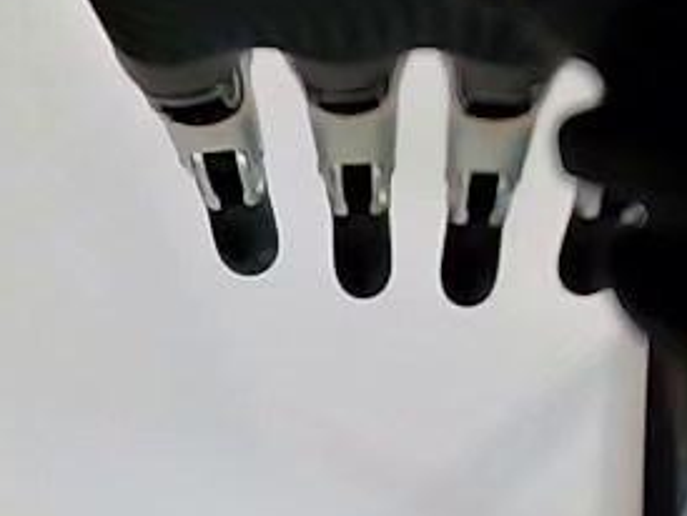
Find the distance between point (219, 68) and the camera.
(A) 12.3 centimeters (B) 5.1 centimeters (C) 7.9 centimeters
A

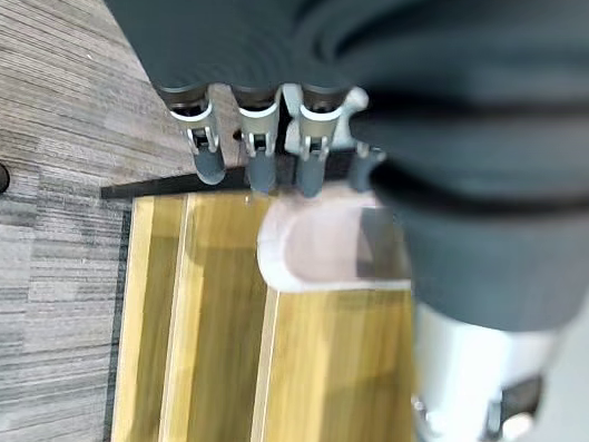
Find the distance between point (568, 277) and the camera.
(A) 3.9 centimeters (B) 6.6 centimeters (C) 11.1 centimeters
B

